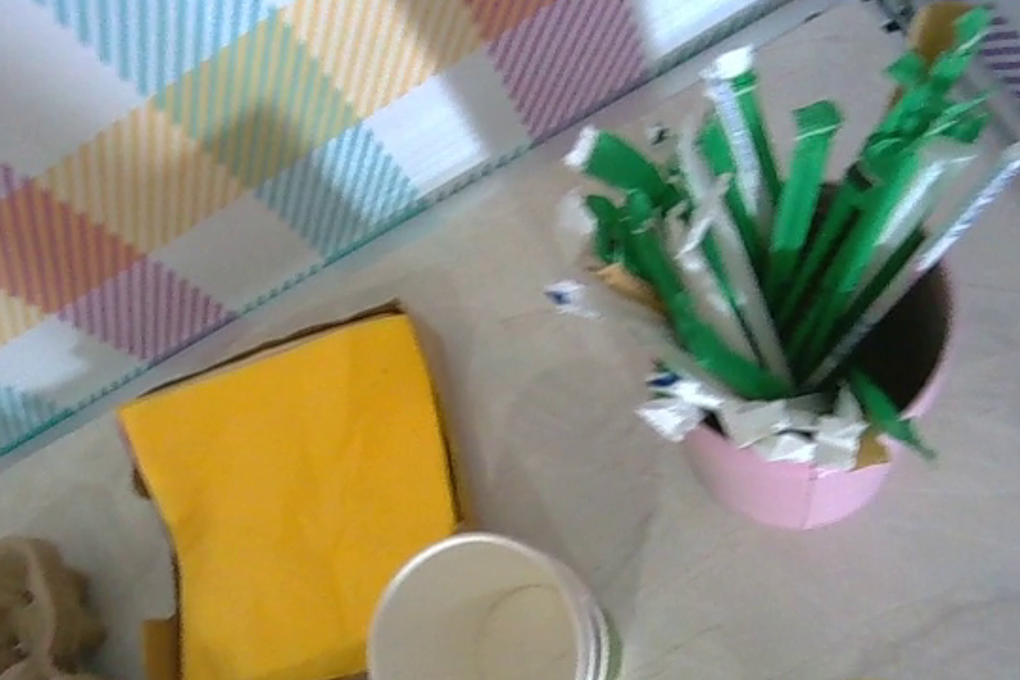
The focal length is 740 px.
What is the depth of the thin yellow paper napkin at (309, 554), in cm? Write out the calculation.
Actual span ~ 19.8 cm
Edges: (266, 357), (337, 677)
Span in the image = sqrt((337 - 266)**2 + (677 - 357)**2) = 328 px
Depth = focal length * actual span / span in the image = 740 * 19.8 / 328 = 44.7 cm
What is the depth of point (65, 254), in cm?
47.8
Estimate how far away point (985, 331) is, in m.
0.378
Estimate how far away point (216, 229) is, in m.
0.503
